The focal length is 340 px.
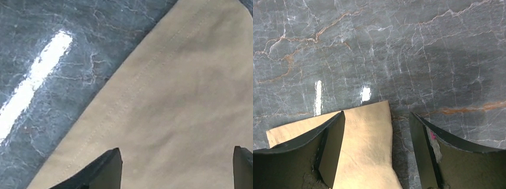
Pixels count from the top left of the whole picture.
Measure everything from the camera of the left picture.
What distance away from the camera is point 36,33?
0.230 m

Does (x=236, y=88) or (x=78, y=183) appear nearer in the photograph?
(x=78, y=183)

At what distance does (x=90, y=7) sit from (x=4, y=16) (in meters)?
0.053

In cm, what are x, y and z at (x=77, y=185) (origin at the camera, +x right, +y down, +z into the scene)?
(-1.4, 2.7, 10.3)

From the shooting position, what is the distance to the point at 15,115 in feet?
0.777

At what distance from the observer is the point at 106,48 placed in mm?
233

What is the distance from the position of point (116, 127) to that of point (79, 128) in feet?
0.082

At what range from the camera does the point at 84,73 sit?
23.5 cm

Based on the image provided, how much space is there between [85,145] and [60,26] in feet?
0.265

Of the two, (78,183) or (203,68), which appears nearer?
(78,183)

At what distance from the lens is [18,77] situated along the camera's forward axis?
0.233 m

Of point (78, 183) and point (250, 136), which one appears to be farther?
point (250, 136)

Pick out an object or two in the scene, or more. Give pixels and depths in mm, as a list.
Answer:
- tan cloth (201, 123): 240 mm

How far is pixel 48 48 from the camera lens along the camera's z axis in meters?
0.231

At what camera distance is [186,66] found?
0.234 m

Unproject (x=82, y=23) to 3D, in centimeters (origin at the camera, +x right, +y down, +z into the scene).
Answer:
(-2.7, -4.6, 23.0)

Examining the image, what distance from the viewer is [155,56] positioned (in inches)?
9.18

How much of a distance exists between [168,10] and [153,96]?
0.195 ft
